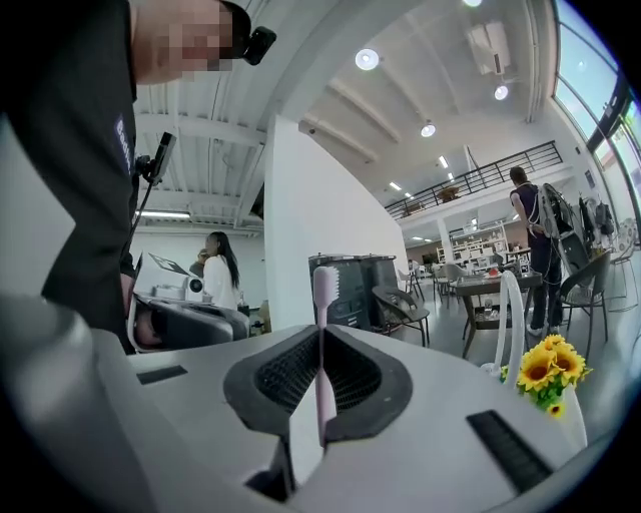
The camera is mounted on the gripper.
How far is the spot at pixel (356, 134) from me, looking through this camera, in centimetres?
483.3
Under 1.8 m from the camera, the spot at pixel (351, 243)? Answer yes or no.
no
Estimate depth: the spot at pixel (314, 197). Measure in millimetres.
2259
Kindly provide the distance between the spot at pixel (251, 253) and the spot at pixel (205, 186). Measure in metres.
2.211
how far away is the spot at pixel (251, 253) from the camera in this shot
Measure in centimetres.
405.3
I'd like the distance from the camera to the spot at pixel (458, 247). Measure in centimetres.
420.7
